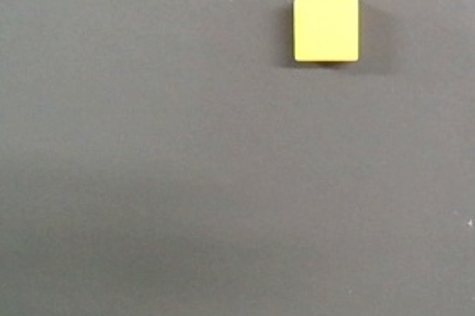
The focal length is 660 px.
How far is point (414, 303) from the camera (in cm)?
60.2
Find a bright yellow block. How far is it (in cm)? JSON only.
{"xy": [324, 21], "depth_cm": 52.0}
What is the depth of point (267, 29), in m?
0.57
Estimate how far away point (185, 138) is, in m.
0.58
